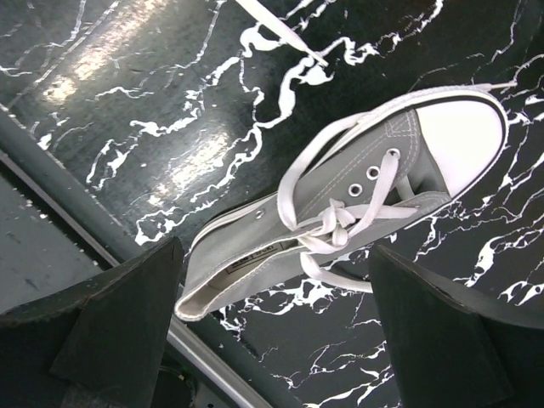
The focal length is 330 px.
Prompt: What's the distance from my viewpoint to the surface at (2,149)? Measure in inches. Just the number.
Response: 10.3

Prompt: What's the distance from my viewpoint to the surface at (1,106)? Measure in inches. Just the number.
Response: 9.8

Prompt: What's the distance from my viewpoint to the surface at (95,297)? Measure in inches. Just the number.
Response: 3.3

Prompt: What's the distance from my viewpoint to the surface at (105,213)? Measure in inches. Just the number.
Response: 11.0

